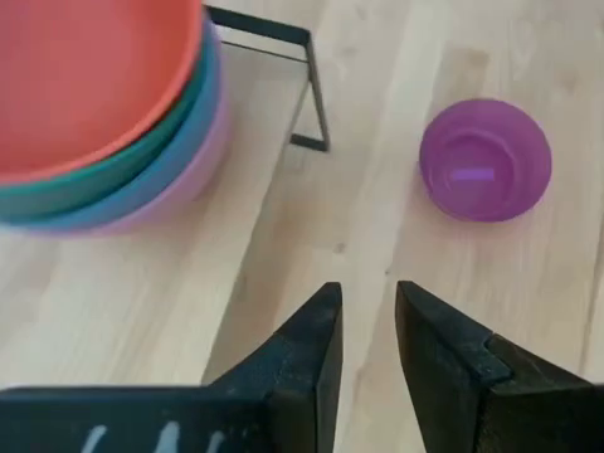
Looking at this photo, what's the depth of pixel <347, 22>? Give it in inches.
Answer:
17.7 in
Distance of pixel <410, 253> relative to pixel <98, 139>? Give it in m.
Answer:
0.284 m
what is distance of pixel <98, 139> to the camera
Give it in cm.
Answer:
19.3 cm
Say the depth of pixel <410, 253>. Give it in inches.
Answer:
15.2 in
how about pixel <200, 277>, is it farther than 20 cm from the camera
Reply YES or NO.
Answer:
YES
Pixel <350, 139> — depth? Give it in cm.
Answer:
41.9 cm
